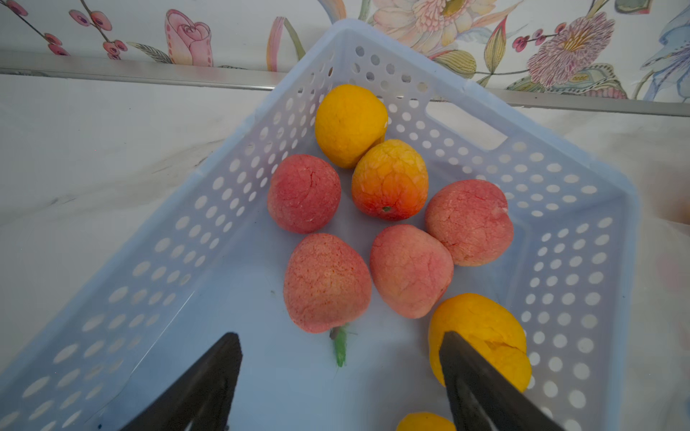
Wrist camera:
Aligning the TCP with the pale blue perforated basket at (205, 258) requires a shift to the left.
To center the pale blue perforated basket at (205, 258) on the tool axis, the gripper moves 0.10 m left and 0.02 m down.
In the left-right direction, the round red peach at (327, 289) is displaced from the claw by 0.01 m left.
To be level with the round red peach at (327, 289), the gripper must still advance 0.05 m.
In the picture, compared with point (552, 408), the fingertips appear higher.
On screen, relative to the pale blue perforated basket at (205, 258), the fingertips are lower.
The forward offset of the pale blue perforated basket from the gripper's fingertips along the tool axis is 0.08 m.
